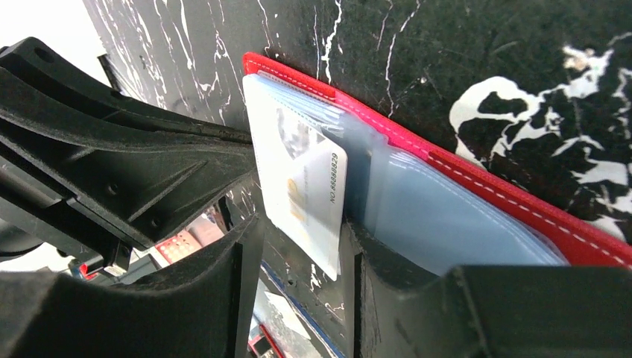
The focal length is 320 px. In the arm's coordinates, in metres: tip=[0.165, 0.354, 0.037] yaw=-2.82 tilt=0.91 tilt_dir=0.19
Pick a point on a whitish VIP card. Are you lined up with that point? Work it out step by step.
Whitish VIP card: pixel (301, 159)
Spot straight below the gripper: (309, 214)
Offset right in the picture ~ -0.006 m
Offset up in the picture ~ 0.029 m
Picture right, in the arm's axes = (cos(yaw), sin(yaw)) = (cos(-2.82), sin(-2.82)) = (-0.949, -0.316)
Picture up, in the arm's axes = (-sin(yaw), cos(yaw)) = (0.316, -0.949)
Move = offset right * picture right + offset up * picture up = -0.006 * (-0.949, -0.316) + 0.029 * (0.316, -0.949) = (0.015, -0.026) m
Target = tip + move = (0.165, 0.354) + (0.015, -0.026) = (0.180, 0.328) m
Distance to move = sqrt(0.015**2 + (-0.026)**2) = 0.030 m
Lined up (within 0.02 m)? 0.030 >= 0.02, so no
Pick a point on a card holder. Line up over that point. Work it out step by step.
Card holder: pixel (589, 247)
Spot straight below the gripper: (309, 214)
Offset right in the picture ~ 0.085 m
Offset up in the picture ~ 0.054 m (measured parallel to the ground, though from here the point appears below the landing spot)
Picture right, in the arm's axes = (cos(yaw), sin(yaw)) = (cos(-2.82), sin(-2.82)) = (-0.949, -0.316)
Picture up, in the arm's axes = (-sin(yaw), cos(yaw)) = (0.316, -0.949)
Move = offset right * picture right + offset up * picture up = 0.085 * (-0.949, -0.316) + 0.054 * (0.316, -0.949) = (-0.064, -0.078) m
Target = tip + move = (0.165, 0.354) + (-0.064, -0.078) = (0.101, 0.276) m
Distance to move = sqrt((-0.064)**2 + (-0.078)**2) = 0.101 m
Lined up before moving (within 0.02 m)? 0.101 >= 0.02, so no
